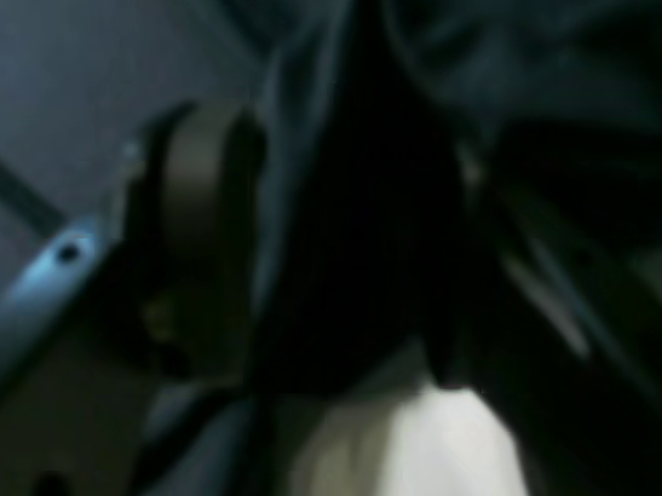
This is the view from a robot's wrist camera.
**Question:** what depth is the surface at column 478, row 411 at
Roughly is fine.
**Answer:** 6 inches

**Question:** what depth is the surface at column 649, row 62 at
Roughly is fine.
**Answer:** 5 inches

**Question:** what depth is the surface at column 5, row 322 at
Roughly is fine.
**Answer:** 3 inches

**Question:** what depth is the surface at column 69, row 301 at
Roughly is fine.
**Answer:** 3 inches

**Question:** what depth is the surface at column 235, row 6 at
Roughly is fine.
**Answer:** 8 inches

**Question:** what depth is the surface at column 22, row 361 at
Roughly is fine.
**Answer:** 3 inches

